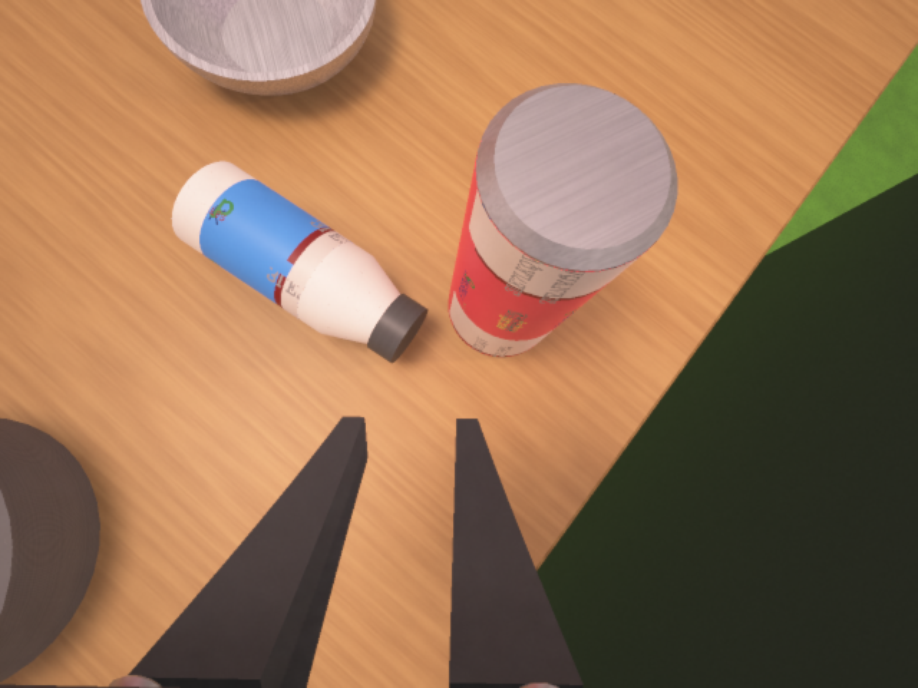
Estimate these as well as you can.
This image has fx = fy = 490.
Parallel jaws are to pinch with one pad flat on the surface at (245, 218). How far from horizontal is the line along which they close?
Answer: 89 degrees
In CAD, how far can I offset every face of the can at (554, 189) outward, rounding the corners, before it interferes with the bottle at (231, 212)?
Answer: 1.1 cm
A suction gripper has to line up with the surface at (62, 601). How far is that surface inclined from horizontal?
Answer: 90 degrees
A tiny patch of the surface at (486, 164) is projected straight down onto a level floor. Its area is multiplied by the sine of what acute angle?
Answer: 46 degrees
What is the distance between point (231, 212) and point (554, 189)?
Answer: 14.9 cm
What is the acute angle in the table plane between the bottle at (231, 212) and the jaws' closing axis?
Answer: 32 degrees
